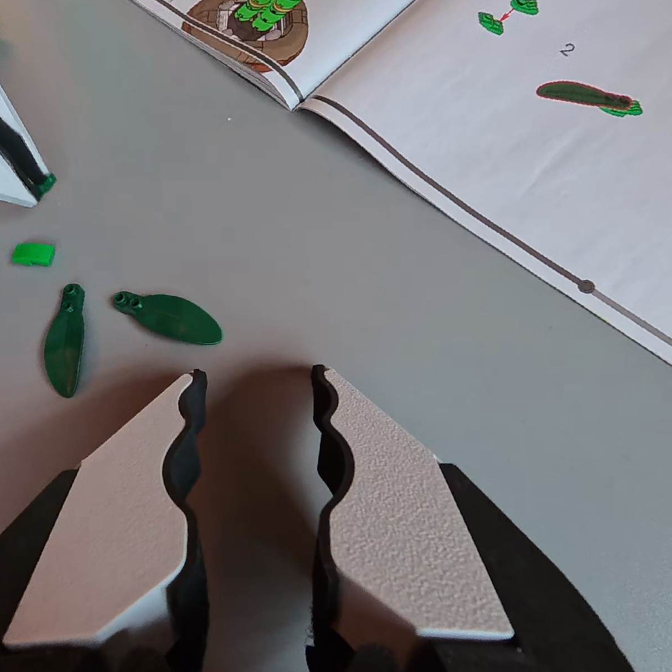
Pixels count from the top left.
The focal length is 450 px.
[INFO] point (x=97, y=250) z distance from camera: 18.4 cm
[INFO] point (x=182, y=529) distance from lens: 7.1 cm
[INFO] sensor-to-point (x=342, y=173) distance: 19.4 cm
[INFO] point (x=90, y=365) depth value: 16.1 cm
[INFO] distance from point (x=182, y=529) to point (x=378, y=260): 12.7 cm
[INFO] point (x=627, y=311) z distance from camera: 16.4 cm
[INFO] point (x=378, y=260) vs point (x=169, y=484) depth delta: 9.2 cm
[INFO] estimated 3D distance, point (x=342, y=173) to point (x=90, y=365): 12.4 cm
